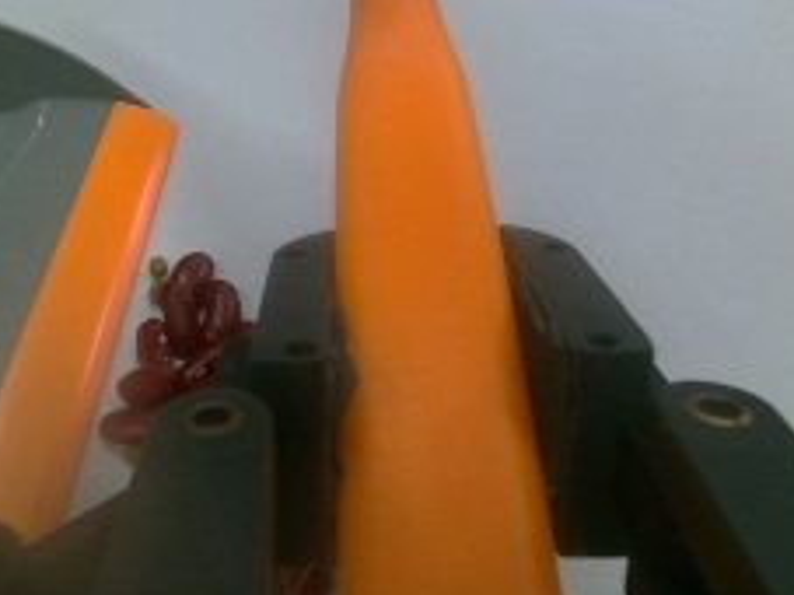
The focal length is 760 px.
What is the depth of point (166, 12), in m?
0.238
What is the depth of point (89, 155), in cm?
19.4
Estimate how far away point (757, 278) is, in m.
0.190
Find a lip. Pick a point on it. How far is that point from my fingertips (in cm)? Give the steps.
Where the fingertips would meet: pixel (408, 291), depth: about 11.2 cm
Lip: pixel (71, 309), depth: about 15.8 cm
Forward = object depth - fingertip depth = 15.8 - 11.2 = 4.6 cm
Right of the fingertips: about -6.7 cm
Down from the fingertips: about 0.7 cm
Total distance = sqrt(forward^2 + right^2 + down^2) = sqrt(4.6^2 + (-6.7)^2 + 0.7^2) = 8.2 cm
